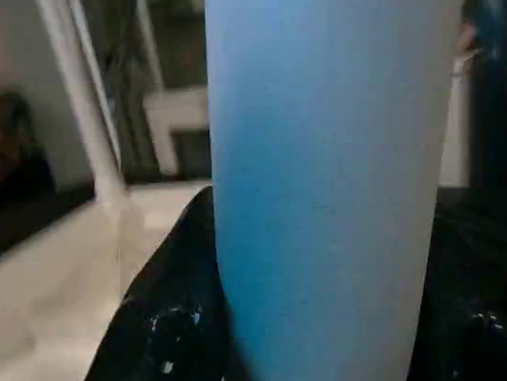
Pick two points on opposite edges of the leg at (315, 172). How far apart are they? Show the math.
Physical size ≈ 4.1 cm
Opposite edges: (212, 172), (438, 172)
Size in the image = 438 − 212 = 226 px
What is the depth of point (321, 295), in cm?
6.5
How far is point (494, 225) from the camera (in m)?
0.468
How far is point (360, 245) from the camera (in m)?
0.062
